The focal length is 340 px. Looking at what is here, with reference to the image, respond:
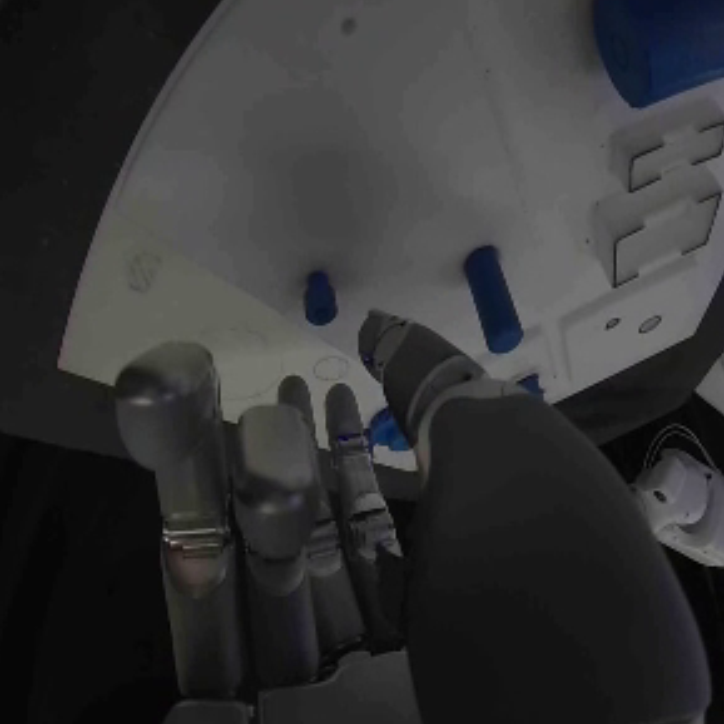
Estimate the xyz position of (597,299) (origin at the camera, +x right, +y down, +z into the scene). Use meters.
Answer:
(0.161, -0.043, 0.200)

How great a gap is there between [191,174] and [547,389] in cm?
31.5

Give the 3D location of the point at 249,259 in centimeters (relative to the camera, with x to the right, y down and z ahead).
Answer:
(-4.3, -3.2, 12.7)

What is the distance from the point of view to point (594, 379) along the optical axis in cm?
30.6

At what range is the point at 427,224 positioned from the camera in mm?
130

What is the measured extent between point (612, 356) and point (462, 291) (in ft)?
0.70

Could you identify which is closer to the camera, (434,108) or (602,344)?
(434,108)

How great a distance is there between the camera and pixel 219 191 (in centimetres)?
10.3

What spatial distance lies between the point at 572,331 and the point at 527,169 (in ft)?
0.44

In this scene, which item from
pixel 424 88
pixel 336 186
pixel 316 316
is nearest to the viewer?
pixel 424 88

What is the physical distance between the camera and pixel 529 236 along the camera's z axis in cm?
14.0

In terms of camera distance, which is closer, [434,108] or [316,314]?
[434,108]

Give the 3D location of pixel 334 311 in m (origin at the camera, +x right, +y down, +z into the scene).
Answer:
(-0.011, -0.016, 0.135)

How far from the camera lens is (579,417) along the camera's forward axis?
0.41 m

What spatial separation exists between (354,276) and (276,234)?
37 millimetres

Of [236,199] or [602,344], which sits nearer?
[236,199]

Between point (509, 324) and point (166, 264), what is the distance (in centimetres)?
14.4

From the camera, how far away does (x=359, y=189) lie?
11.5cm

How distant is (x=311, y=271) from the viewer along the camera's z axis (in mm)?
139

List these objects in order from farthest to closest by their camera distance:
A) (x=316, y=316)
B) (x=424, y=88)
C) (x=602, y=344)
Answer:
(x=602, y=344) > (x=316, y=316) > (x=424, y=88)

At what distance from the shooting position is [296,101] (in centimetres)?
8.9

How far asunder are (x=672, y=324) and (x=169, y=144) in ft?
1.23

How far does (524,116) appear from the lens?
0.11 m
